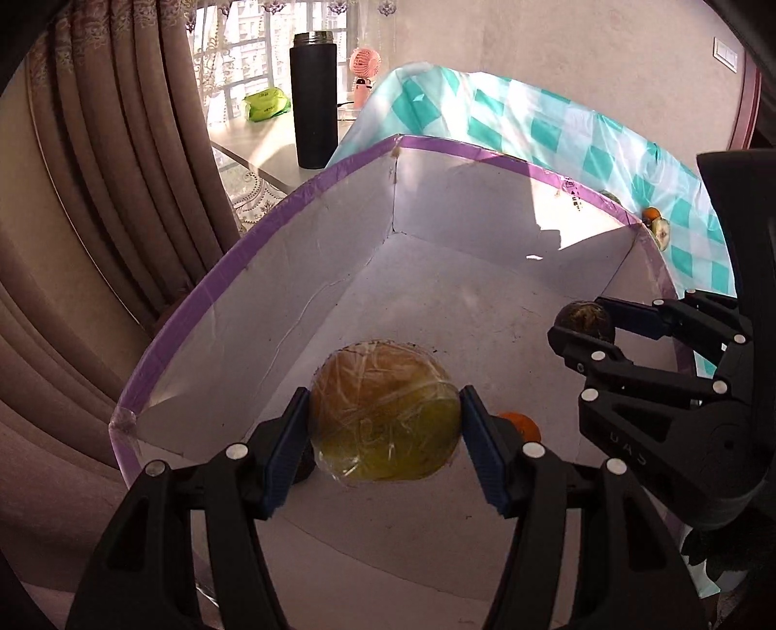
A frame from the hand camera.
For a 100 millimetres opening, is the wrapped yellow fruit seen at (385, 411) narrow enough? yes
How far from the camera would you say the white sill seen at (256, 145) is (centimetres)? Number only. 50.6
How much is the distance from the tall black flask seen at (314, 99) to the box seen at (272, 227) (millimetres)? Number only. 295
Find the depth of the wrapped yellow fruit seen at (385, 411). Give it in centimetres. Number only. 9.2
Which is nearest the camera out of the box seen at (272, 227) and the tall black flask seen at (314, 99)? box
